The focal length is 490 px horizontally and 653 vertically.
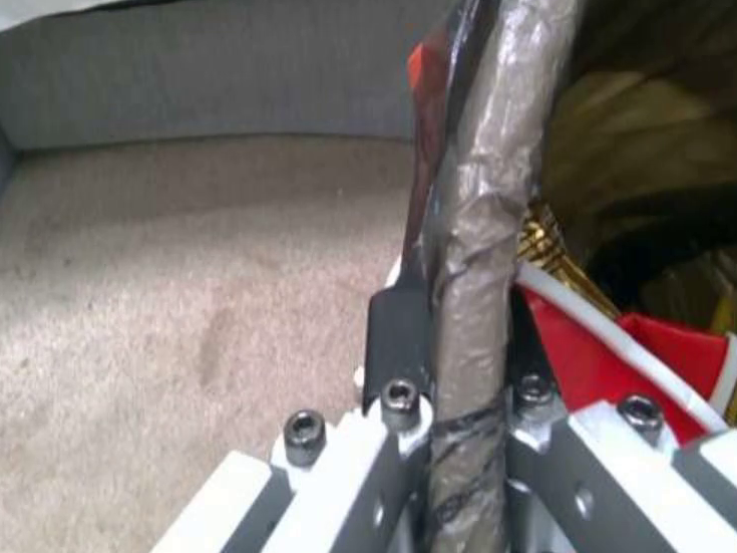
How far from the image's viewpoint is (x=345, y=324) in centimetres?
51.2

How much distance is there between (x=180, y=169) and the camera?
65.4 cm

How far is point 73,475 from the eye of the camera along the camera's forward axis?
0.442 metres

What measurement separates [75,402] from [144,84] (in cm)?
31.9

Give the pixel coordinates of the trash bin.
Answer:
(486,197)

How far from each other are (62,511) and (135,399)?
0.087 meters

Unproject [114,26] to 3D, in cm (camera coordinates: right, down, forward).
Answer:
(-30.3, -22.5, 59.2)

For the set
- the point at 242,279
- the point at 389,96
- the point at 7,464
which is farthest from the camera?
the point at 389,96

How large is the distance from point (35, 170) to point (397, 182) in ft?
1.563

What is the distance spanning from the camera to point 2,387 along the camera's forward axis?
19.35 inches

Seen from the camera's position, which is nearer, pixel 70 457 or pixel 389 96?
pixel 70 457

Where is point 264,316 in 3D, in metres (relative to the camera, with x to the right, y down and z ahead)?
(-0.109, 0.031, 0.524)

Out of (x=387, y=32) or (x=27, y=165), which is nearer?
(x=387, y=32)

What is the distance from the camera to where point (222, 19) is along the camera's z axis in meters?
0.590

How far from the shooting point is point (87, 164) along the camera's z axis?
26.17 inches

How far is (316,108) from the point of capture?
0.656 meters

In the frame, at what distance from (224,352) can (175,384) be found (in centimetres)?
4.9

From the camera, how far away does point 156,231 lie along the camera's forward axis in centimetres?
59.5
